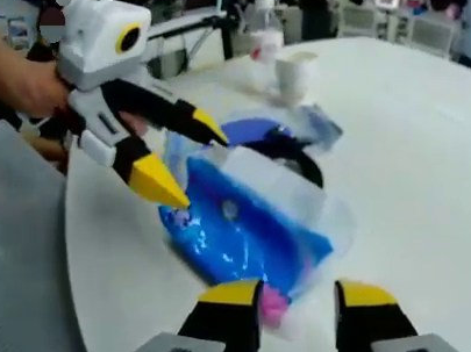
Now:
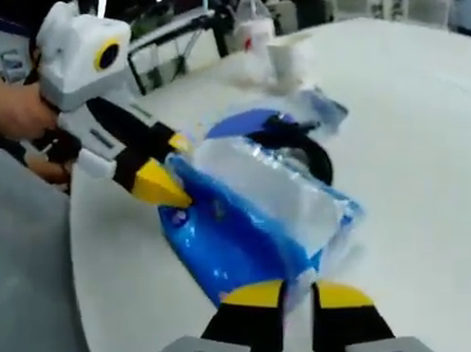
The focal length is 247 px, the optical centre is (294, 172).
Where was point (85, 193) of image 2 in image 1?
[81, 176]
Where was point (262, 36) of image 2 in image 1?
[271, 47]
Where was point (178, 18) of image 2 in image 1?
[190, 13]
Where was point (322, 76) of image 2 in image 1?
[322, 94]
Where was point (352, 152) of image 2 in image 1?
[343, 171]
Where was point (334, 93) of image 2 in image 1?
[331, 112]
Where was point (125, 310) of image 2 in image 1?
[118, 295]
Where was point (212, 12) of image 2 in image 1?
[224, 13]
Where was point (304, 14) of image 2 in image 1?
[309, 23]
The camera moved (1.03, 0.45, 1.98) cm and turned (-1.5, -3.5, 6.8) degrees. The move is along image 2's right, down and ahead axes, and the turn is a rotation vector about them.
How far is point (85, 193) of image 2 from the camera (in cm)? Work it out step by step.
Same point in image 1: (81, 176)
Lens distortion: too large to triangulate
Estimated depth ≈ 26.4 cm
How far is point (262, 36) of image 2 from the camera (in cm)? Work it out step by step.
Same point in image 1: (271, 47)
Lens distortion: too large to triangulate
Estimated depth ≈ 35.6 cm
